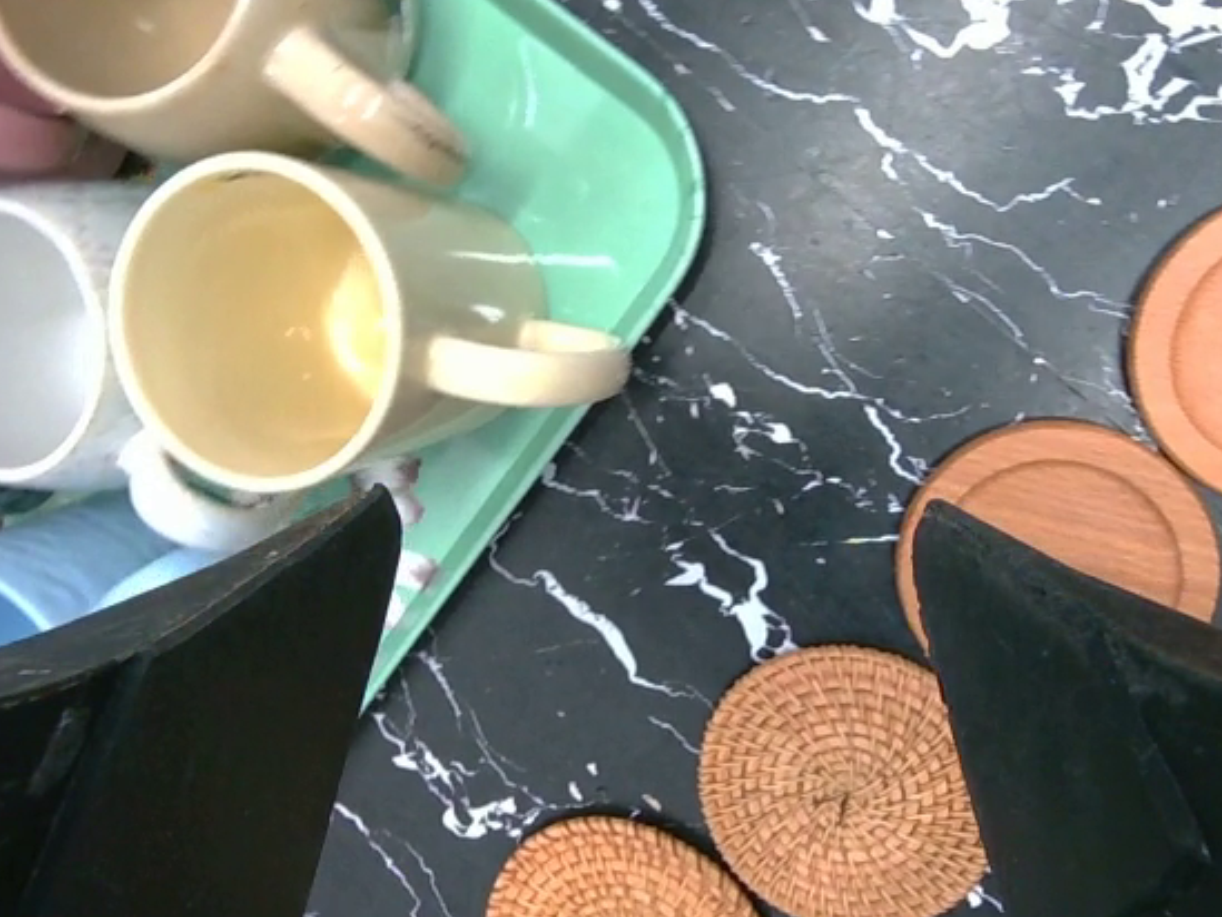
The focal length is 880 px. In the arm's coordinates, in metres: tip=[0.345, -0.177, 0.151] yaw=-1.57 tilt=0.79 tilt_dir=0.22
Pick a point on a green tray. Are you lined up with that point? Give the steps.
Green tray: pixel (584, 152)
Going straight down, the gripper lands at: (747, 419)
Gap right in the picture ≈ -0.053 m
Gap up in the picture ≈ 0.084 m
Picture right, in the arm's axes = (cos(yaw), sin(yaw)) = (cos(-1.57), sin(-1.57)) = (0.001, -1.000)
Picture up, in the arm's axes = (-sin(yaw), cos(yaw)) = (1.000, 0.001)
Move = gap right × picture right + gap up × picture up = -0.053 × (0.001, -1.000) + 0.084 × (1.000, 0.001) = (0.084, 0.053) m
Target = tip + move = (0.345, -0.177) + (0.084, 0.053) = (0.429, -0.124) m
Distance to move = √(0.084² + 0.053²) = 0.099 m
Lined up (within 0.02 m)? 0.099 ≥ 0.02, so no
